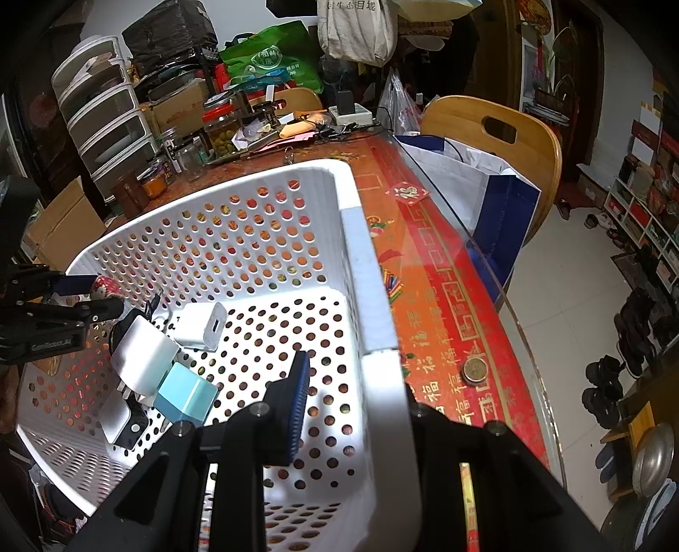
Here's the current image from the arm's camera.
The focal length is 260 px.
Operator: Point to a wooden chair, then give the depth in centimeters.
Robot: (x=492, y=136), 44.7 cm
Operator: Locate the white-and-blue bag and estimate the distance from the camera (centimeters).
Robot: (x=475, y=178), 39.6 cm
